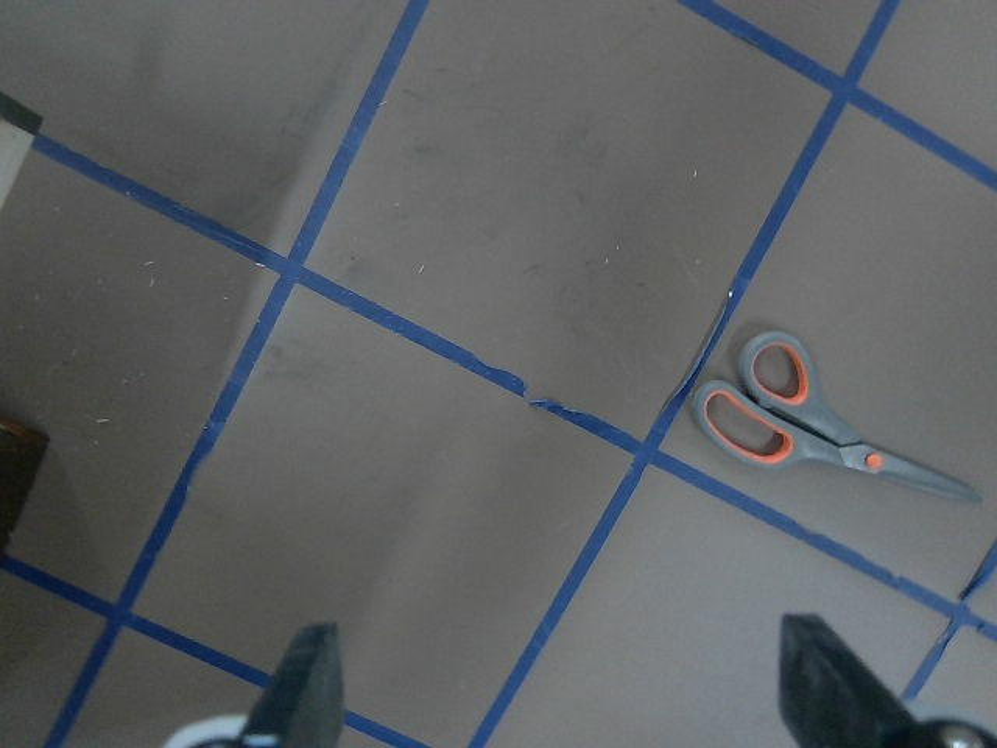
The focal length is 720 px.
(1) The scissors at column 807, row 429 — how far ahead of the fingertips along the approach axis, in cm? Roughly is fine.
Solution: About 28 centimetres.
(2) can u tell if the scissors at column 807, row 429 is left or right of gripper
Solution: Right.
